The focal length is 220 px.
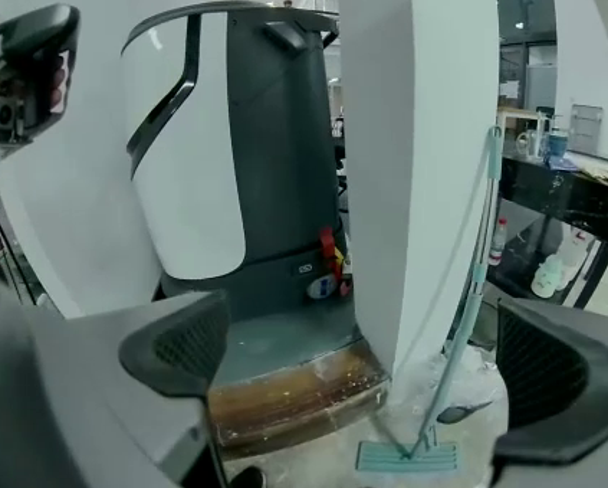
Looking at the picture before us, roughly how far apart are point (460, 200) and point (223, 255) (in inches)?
26.39

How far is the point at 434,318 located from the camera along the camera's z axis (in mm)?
481

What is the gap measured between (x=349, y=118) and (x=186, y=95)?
1.456 ft

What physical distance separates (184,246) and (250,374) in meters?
0.451

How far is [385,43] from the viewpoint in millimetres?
199

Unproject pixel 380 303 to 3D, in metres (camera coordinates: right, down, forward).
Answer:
(0.175, 0.146, 0.502)

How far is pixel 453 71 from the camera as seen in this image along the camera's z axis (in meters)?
0.181

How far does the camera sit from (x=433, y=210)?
0.294 m

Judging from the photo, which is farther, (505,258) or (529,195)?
(505,258)

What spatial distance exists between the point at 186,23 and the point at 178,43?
5.8cm

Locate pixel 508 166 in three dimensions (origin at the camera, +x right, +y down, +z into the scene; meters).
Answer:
(0.666, -0.229, 0.481)

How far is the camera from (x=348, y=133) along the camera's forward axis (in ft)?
1.317

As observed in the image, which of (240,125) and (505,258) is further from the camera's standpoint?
(505,258)

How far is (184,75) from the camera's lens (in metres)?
0.449

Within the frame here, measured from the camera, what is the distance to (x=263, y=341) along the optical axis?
79.8 centimetres

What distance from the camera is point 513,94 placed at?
2.826 m

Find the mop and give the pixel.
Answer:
[476, 284]
